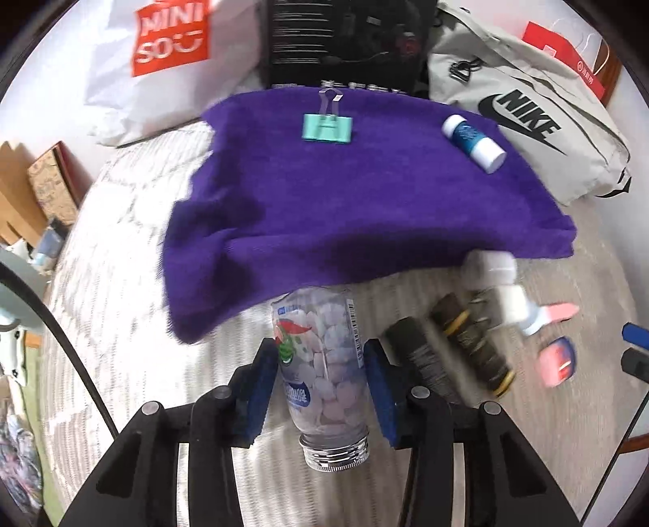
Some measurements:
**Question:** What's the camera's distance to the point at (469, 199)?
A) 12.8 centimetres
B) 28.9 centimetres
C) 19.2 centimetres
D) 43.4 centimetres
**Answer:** C

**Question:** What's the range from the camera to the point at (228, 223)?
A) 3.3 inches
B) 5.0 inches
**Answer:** B

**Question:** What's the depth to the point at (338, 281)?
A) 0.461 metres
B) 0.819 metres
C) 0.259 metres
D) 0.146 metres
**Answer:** D

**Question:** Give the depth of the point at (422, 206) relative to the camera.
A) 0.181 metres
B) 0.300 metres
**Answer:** A

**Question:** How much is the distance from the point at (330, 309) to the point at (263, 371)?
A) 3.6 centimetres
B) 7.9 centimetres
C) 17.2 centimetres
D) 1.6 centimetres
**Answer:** A

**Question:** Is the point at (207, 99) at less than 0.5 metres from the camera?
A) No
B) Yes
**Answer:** B

